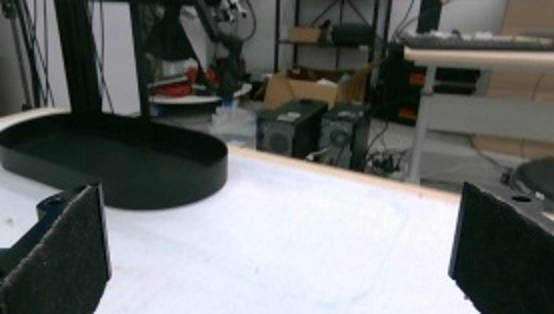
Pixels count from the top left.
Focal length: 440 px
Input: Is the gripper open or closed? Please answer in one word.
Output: Open
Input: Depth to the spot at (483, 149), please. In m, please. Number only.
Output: 2.66
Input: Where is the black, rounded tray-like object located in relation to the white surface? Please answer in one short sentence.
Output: The black, rounded tray-like object is on the white surface.
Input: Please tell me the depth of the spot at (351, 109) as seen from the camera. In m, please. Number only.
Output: 2.01
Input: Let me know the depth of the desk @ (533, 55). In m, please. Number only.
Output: 1.41
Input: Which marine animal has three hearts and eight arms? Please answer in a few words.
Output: The octopus
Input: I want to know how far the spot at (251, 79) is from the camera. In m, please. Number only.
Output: 3.67
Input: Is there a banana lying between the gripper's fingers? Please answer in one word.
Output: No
